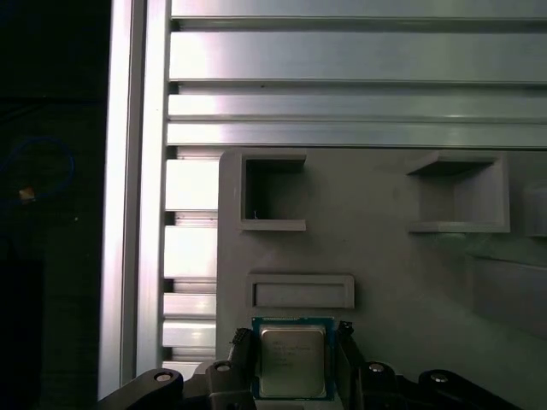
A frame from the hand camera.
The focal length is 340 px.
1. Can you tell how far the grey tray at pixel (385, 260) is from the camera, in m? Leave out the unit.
0.192
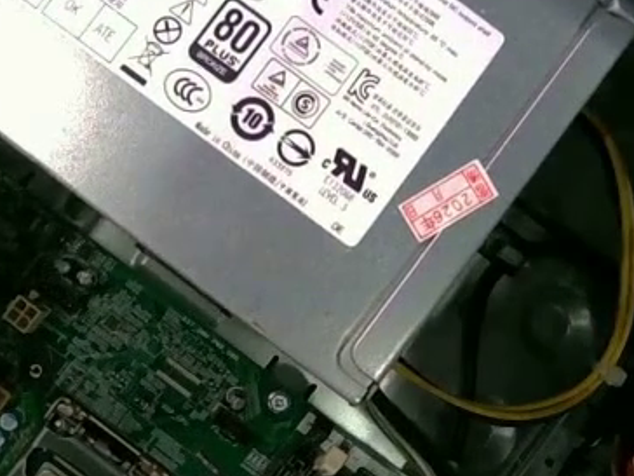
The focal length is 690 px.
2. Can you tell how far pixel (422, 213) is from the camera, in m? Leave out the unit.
0.113
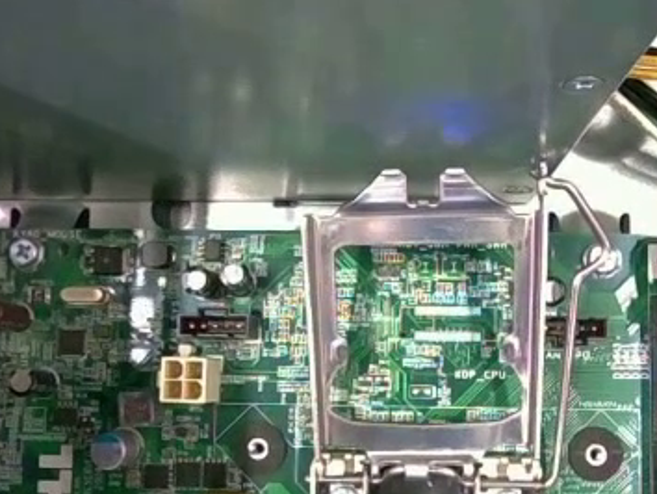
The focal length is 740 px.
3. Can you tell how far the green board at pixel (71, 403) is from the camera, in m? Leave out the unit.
0.170
